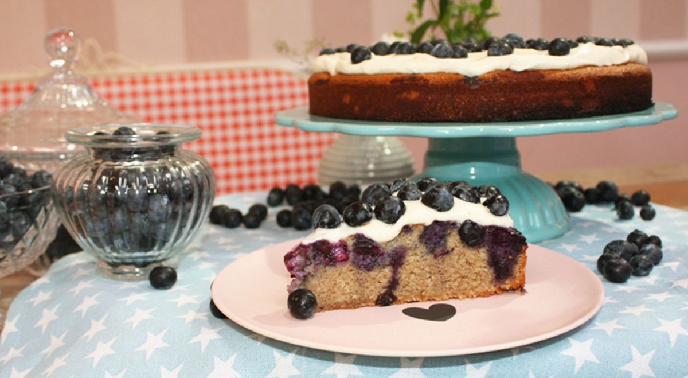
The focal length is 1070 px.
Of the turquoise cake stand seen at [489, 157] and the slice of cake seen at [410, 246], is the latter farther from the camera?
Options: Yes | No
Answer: No
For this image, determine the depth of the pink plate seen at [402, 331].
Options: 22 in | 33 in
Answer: 22 in
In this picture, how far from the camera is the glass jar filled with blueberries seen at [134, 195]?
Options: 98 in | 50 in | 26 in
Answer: 26 in
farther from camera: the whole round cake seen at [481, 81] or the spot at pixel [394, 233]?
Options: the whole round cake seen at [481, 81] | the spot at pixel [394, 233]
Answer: the whole round cake seen at [481, 81]
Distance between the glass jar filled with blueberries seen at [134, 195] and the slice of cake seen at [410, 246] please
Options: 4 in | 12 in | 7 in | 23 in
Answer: 7 in
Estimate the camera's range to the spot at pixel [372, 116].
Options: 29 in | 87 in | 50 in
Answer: 29 in
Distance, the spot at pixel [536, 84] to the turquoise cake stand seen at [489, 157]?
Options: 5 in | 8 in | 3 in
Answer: 3 in
